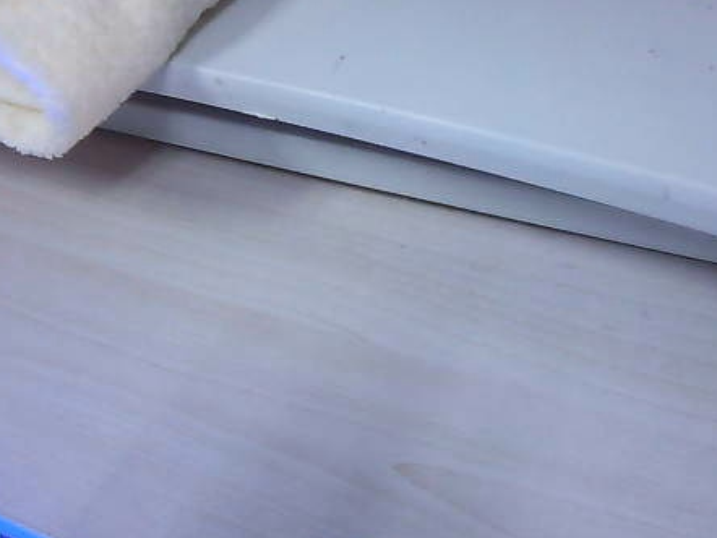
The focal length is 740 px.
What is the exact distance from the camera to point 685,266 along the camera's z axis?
25.8 cm

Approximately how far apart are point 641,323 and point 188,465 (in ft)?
0.505

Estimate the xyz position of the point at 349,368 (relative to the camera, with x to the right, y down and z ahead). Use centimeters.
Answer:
(-0.3, 3.4, 24.9)

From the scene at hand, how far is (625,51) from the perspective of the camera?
0.256m

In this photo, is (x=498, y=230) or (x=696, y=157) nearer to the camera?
(x=696, y=157)

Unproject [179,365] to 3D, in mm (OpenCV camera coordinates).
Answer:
(-62, 33, 261)

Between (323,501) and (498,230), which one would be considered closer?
(323,501)

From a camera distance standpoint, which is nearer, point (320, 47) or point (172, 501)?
point (172, 501)

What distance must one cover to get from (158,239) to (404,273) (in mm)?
105

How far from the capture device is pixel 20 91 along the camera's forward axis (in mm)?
283

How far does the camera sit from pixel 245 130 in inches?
12.18

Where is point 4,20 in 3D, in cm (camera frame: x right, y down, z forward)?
(-12.6, -8.9, 27.5)

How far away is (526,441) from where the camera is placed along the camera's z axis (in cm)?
22.0

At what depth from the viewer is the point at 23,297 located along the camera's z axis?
0.295 m

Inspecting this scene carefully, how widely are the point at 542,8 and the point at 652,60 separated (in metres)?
0.054

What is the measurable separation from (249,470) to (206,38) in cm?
17.4

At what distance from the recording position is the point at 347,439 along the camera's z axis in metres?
0.230

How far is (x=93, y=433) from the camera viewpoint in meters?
0.247

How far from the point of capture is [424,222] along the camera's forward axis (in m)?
0.293

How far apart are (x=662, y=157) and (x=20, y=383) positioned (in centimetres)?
22.5

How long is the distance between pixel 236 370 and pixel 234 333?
1.7 cm
